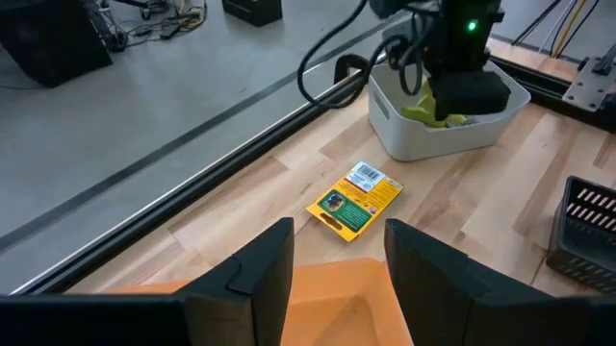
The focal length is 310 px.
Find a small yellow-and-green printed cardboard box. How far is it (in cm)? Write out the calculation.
Location: (353, 198)
Opposite edges: (338, 181), (374, 218)
Span in pixels = sqrt((374 - 338)^2 + (218 - 181)^2) = 52 px
Physical span ≈ 6.9 cm
Distance = focal length * physical span / span in pixels = 310 * 6.9 / 52 = 41.1 cm
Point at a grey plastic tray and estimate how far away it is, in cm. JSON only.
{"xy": [438, 135], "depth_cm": 41.2}
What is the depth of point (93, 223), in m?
1.402
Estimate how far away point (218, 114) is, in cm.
190.0
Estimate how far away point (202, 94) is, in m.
2.037
